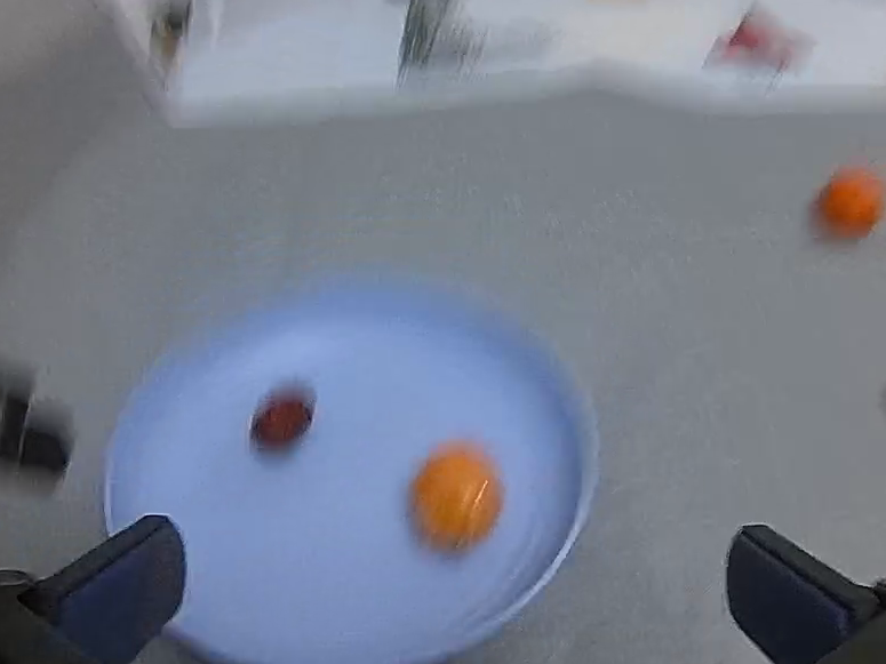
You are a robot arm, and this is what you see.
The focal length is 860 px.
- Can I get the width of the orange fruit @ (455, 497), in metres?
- It measures about 0.035 metres.
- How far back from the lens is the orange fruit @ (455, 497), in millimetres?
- Around 316 millimetres.
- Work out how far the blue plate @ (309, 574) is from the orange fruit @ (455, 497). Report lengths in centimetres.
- About 6.4 centimetres.
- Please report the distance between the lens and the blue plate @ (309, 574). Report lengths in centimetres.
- Close to 31.6 centimetres.
